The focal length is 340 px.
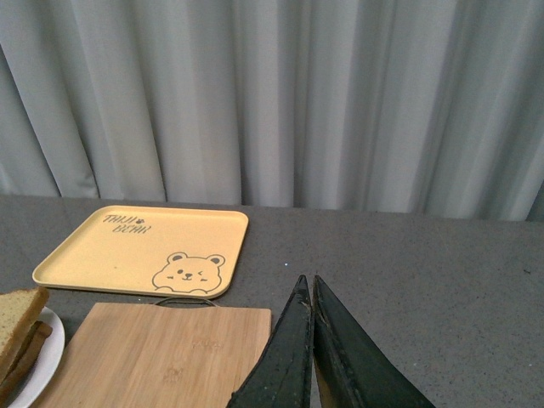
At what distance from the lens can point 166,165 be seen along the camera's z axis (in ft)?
2.281

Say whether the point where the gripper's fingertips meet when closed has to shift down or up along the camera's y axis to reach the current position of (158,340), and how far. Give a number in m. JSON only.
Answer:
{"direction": "down", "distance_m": 0.138}

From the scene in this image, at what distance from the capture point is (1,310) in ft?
1.199

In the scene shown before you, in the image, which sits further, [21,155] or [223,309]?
[21,155]

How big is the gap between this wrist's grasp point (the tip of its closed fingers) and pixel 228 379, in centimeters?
30.0

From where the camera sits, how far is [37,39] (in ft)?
1.873

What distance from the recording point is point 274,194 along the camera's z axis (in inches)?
27.37

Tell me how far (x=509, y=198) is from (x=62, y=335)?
783mm

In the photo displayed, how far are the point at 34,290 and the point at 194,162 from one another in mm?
360

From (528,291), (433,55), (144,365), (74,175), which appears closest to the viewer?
(144,365)

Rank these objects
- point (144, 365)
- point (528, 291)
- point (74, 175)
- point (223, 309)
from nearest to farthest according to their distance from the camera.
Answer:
point (144, 365), point (223, 309), point (528, 291), point (74, 175)

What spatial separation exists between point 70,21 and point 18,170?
0.347m

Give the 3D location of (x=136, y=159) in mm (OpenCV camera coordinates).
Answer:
(-272, -98, 676)

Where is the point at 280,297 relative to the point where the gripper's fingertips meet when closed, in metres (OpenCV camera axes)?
(0.003, 0.105, 0.386)

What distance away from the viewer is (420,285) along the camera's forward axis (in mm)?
507

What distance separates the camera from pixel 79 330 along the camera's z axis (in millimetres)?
424

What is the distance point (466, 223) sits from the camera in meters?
0.657

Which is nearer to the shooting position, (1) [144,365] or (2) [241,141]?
(1) [144,365]

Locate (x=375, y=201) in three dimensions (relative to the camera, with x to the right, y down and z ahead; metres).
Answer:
(0.216, -0.015, 0.709)

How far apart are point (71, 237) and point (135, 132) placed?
0.735 ft

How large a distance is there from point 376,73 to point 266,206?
33.1 cm

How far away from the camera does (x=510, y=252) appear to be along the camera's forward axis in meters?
0.572

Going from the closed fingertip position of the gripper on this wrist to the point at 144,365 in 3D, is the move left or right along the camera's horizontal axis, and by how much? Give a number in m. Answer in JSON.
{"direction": "left", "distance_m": 0.152}

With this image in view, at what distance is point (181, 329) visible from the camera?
16.60 inches

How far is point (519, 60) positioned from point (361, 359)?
656mm

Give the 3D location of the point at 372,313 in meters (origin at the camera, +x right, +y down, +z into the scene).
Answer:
(0.137, 0.143, 0.459)

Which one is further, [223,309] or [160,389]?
[223,309]
